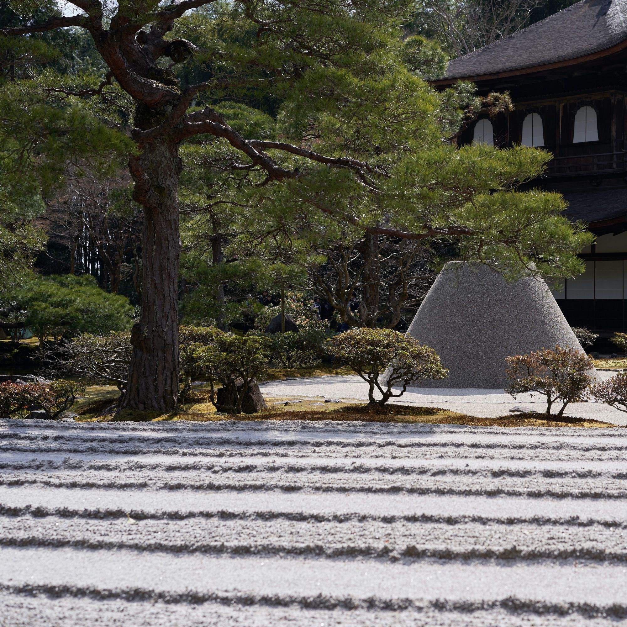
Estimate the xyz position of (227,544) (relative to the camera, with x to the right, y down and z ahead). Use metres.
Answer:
(-0.29, 0.78, 2.20)

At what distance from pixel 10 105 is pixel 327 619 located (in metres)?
4.37

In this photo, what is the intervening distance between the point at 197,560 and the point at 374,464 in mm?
1223

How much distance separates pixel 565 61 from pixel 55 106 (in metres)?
11.3

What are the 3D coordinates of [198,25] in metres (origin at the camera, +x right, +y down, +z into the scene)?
(-1.31, -3.28, 7.38)

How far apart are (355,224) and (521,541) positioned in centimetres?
439

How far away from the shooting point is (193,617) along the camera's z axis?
176cm

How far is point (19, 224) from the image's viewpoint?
426 inches

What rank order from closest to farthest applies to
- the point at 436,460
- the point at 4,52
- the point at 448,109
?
the point at 436,460 < the point at 4,52 < the point at 448,109

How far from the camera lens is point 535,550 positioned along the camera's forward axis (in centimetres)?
212

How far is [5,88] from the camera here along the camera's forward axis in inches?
192

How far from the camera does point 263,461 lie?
128 inches

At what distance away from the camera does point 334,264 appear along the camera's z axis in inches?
502

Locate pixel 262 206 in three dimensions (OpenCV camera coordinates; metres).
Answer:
(-0.50, -1.06, 6.40)

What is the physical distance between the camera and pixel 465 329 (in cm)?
838

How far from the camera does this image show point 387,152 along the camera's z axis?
20.6 feet

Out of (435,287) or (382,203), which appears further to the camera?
(435,287)

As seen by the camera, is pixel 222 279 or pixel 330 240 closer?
pixel 330 240

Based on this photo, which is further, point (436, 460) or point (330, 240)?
point (330, 240)

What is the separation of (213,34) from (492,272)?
14.9 ft

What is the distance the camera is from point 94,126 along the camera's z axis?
466cm

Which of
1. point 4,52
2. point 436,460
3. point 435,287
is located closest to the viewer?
point 436,460

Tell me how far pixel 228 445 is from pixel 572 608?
7.55 ft
